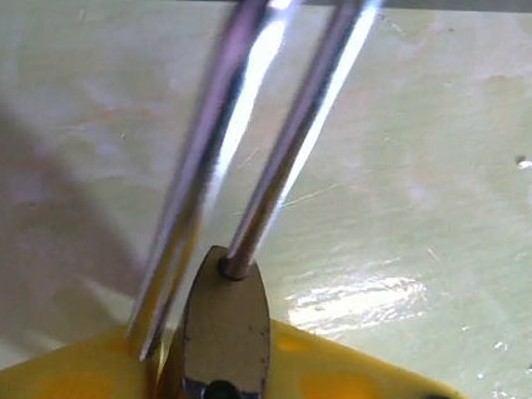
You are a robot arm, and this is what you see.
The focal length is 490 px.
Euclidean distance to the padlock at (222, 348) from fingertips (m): 0.026
